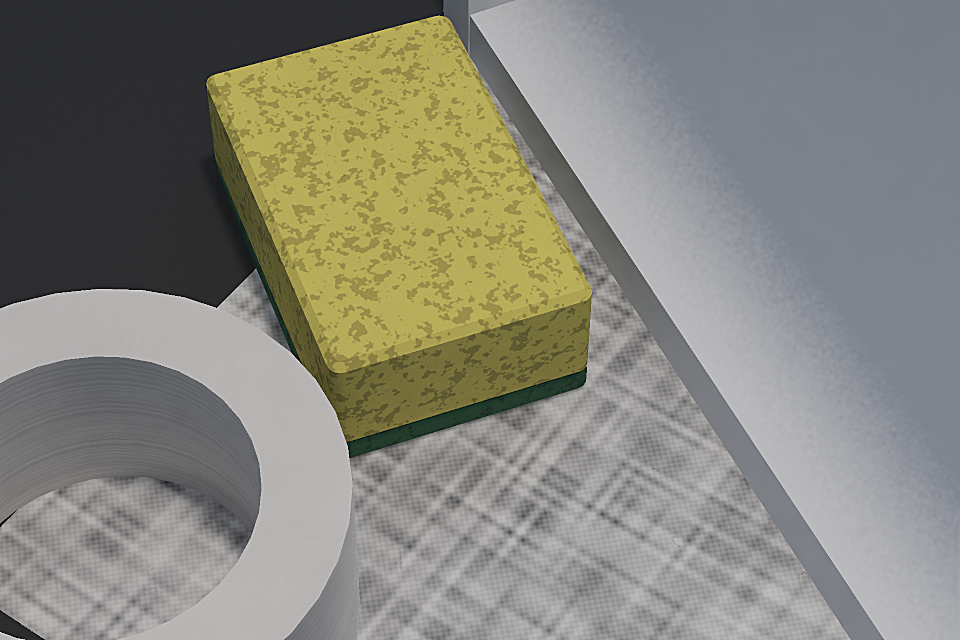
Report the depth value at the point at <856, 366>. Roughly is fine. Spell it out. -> twenty-three inches
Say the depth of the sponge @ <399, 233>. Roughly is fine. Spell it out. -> twenty-three inches
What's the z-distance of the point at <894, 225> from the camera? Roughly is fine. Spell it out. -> twenty-four inches
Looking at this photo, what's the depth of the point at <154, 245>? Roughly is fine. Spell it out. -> twenty-five inches
